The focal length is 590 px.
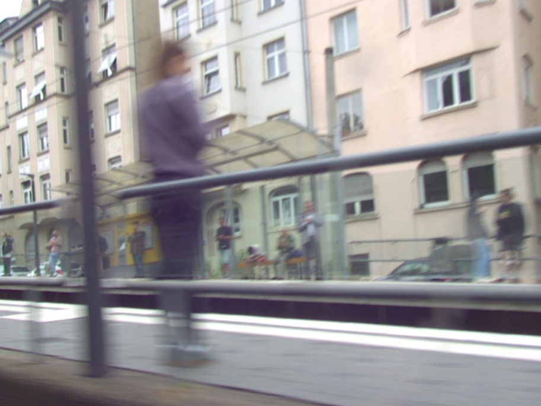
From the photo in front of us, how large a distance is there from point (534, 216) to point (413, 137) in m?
20.8

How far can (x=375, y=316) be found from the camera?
11.8 metres

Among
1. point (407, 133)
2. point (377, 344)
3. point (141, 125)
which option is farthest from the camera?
point (377, 344)

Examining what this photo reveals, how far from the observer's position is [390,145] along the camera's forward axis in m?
1.92

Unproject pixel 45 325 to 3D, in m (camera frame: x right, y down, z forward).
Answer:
(-1.90, 1.00, 4.79)

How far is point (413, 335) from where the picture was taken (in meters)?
3.63

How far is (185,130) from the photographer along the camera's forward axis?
3100 millimetres

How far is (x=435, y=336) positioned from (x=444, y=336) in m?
0.05

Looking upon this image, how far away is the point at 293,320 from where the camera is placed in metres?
13.1

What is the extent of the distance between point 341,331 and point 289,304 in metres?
9.30

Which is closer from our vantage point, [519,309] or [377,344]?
[519,309]

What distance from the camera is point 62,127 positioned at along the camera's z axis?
2884 mm

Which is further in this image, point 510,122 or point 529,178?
point 529,178

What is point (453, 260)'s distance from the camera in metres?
1.77

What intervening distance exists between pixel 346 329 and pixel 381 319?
318 inches

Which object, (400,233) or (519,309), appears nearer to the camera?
(519,309)

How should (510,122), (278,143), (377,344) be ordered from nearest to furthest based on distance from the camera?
(510,122) < (377,344) < (278,143)

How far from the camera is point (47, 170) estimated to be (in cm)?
3793

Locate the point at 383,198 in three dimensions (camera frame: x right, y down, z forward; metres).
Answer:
(0.36, -0.01, 1.94)

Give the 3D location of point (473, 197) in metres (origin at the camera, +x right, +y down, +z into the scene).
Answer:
(3.87, -0.07, 11.81)

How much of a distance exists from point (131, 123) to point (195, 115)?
0.47 meters

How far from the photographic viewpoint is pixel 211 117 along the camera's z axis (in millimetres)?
3008

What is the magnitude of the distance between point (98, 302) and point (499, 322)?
11662 mm
